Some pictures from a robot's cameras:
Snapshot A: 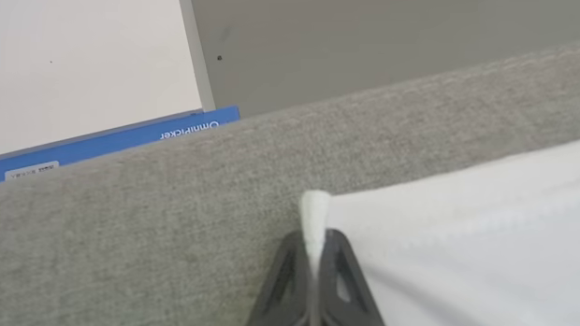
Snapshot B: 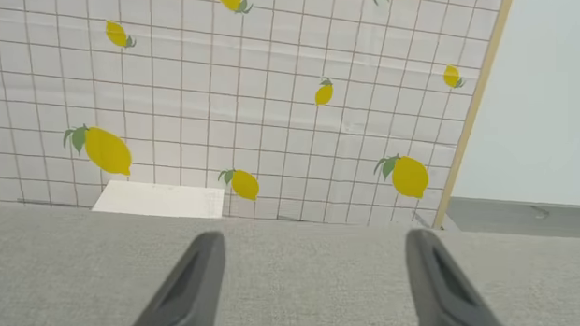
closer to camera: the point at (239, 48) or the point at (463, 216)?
point at (239, 48)
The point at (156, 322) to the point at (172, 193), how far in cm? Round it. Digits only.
82
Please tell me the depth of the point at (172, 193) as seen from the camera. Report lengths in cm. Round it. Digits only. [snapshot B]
88
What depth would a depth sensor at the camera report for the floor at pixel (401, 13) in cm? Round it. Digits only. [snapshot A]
58
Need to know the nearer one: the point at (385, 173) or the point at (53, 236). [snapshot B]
point at (53, 236)
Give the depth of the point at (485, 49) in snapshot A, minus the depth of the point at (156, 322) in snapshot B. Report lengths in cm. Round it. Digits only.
47
